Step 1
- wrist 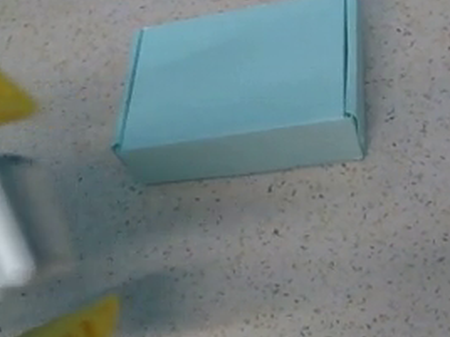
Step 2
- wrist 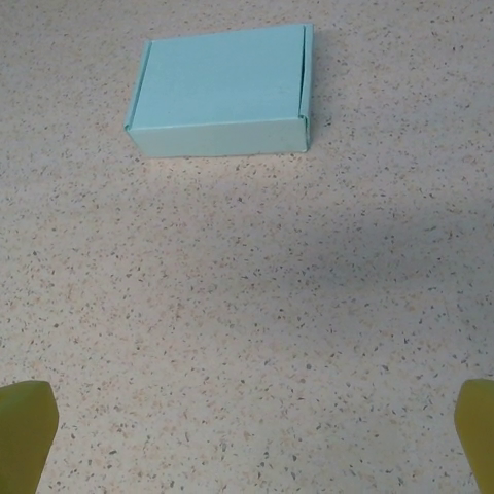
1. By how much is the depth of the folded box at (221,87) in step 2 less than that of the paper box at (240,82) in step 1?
7.0 cm
